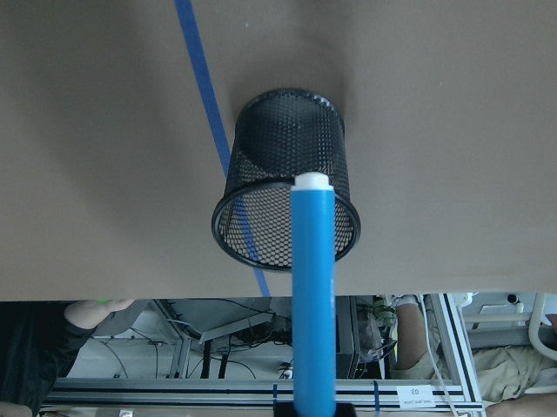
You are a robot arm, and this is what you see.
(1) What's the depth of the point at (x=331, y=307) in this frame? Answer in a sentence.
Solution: The estimated depth of the point at (x=331, y=307) from the camera is 12.5 cm.
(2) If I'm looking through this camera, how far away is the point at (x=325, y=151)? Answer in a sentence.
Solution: The image puts the point at (x=325, y=151) at a depth of 24.3 cm.
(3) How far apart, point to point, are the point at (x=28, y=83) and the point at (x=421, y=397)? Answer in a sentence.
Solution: The point at (x=421, y=397) lies at a distance from the point at (x=28, y=83) of about 91.3 cm.
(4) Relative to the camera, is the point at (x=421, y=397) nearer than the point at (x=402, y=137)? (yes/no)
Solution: No.
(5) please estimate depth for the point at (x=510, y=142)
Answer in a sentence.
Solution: The range from the camera to the point at (x=510, y=142) is 30.0 cm.
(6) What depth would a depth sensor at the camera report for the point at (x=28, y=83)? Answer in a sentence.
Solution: From the lens, the point at (x=28, y=83) is about 28.1 cm away.
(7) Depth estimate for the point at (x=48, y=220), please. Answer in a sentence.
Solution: From the lens, the point at (x=48, y=220) is about 39.7 cm away.
